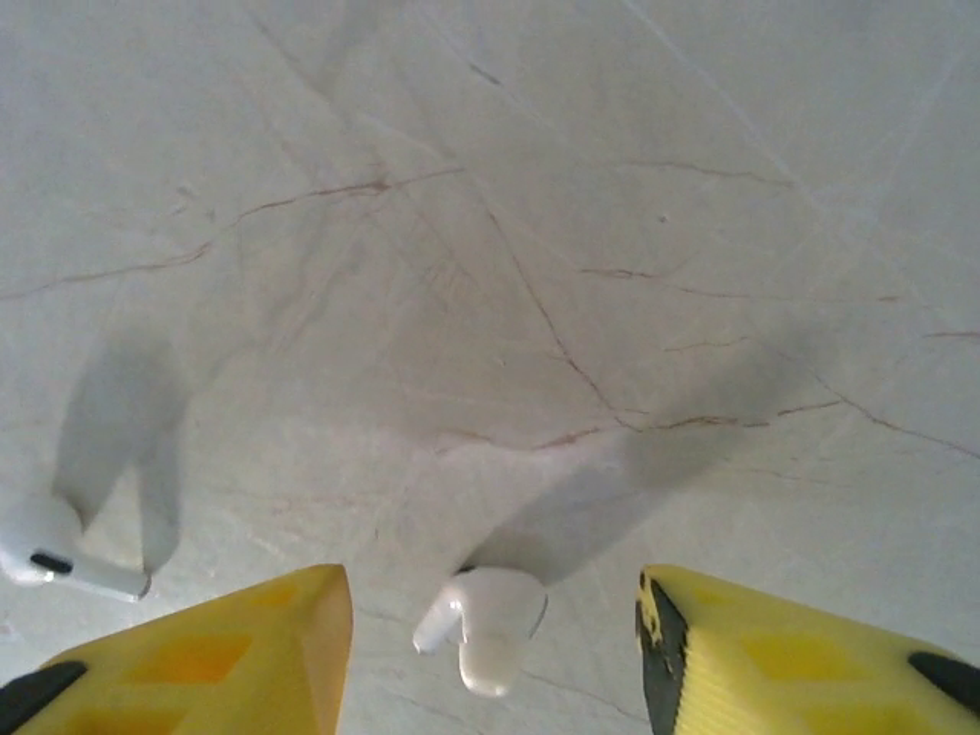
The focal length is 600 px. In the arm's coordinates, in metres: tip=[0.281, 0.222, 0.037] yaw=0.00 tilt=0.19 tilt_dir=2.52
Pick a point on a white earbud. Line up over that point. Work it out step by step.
White earbud: at (492, 605)
Going straight down, the gripper lands at: (511, 509)
Offset right in the picture ≈ -0.004 m
Offset up in the picture ≈ -0.019 m
Picture right, in the arm's axes = (cos(yaw), sin(yaw)) = (cos(0.00), sin(0.00)) = (1.000, 0.000)
Picture up, in the arm's axes = (-sin(yaw), cos(yaw)) = (0.000, 1.000)
Move = offset right × picture right + offset up × picture up = -0.004 × (1.000, 0.000) + (-0.019) × (0.000, 1.000) = (-0.004, -0.019) m
Target = tip + move = (0.281, 0.222) + (-0.004, -0.019) = (0.277, 0.203) m
Distance to move = √((-0.004)² + (-0.019)²) = 0.019 m
Lined up already (within 0.02 m)? 0.019 < 0.02, so yes
